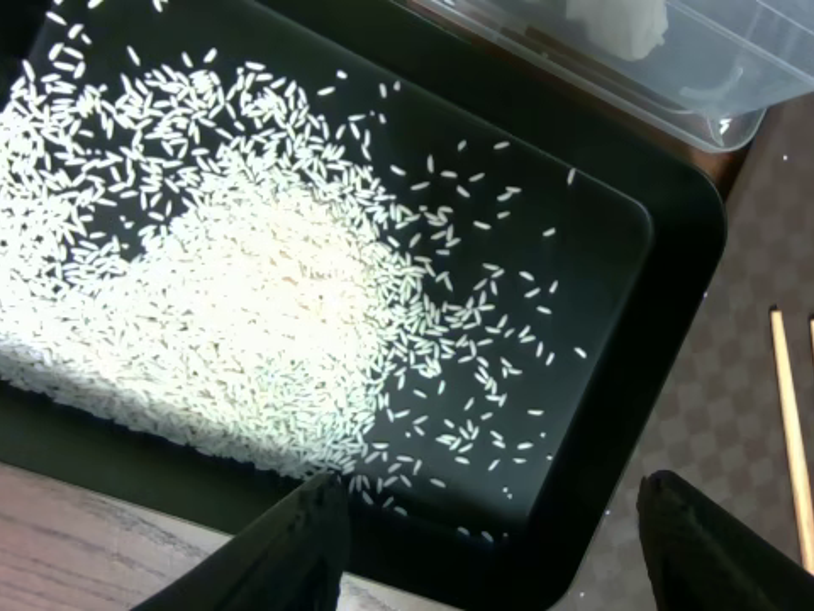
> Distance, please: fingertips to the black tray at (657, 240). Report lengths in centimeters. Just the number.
17.8
